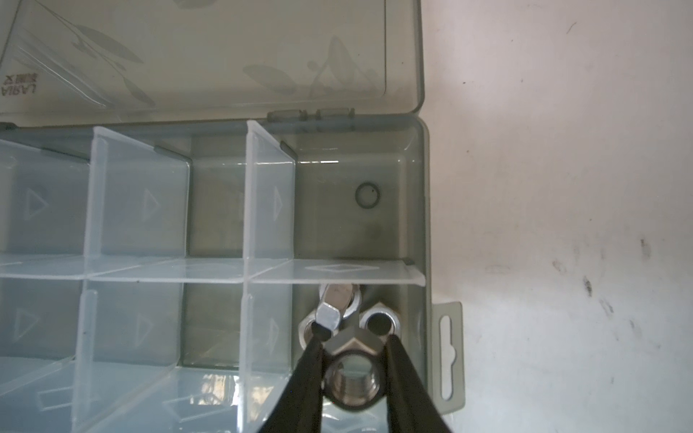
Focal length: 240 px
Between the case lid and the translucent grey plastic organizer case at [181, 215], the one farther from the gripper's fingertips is the case lid.
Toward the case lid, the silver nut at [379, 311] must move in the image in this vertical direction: up.
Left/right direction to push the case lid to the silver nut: right.
